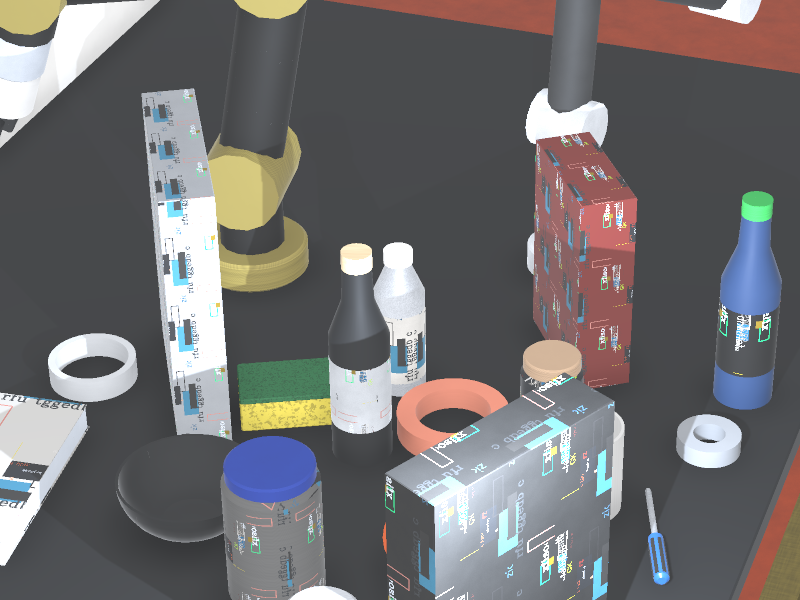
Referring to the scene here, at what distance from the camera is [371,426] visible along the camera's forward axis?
7.246 feet

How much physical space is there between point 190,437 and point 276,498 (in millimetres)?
249

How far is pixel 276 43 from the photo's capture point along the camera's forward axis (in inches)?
92.74

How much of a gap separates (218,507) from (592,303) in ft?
1.410

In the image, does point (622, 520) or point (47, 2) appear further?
point (47, 2)

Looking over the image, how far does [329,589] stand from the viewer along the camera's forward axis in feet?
6.201

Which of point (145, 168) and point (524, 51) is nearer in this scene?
point (145, 168)

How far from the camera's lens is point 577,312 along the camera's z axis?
89.80 inches

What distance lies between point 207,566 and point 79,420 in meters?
0.250

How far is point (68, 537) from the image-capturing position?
2.148 meters

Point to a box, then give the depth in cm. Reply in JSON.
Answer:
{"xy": [584, 255], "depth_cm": 224.4}

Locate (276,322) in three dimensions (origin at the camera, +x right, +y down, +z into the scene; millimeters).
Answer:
(-134, 24, 2452)

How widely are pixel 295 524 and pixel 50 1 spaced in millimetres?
675

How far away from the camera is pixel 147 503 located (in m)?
2.172

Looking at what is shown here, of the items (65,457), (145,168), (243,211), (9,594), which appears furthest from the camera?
(145,168)

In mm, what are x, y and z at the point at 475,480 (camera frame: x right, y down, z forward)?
(59, 141, 1768)

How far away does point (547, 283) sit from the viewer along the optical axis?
237.1 centimetres

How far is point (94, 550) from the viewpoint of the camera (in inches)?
83.89
